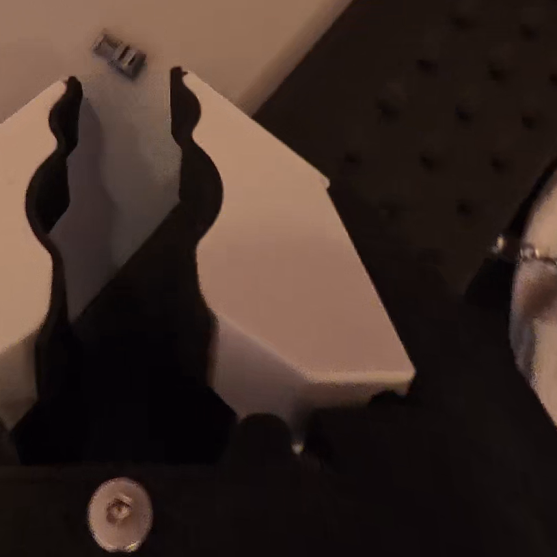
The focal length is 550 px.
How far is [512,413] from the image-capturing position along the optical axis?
3.03 inches

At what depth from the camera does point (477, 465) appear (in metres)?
0.072

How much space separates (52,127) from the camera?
0.321 feet

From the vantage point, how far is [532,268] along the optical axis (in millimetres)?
265

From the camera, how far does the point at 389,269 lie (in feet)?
0.291

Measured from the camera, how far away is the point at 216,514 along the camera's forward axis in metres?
0.057

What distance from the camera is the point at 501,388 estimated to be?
0.079 metres
